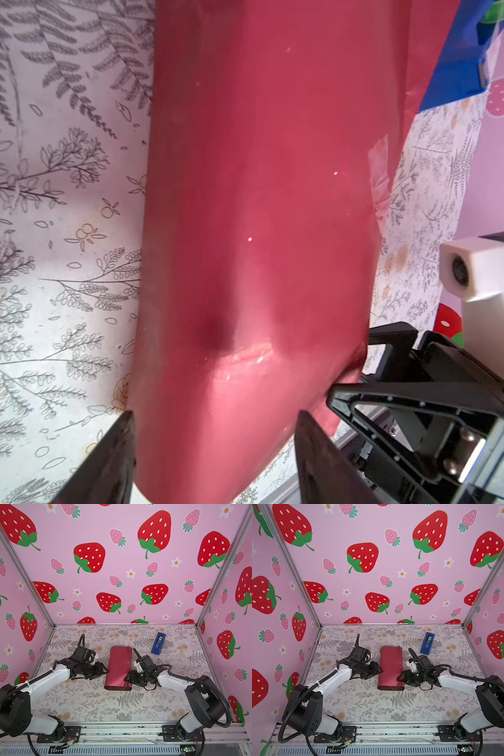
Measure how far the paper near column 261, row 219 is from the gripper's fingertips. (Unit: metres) Approx. 0.072 m.
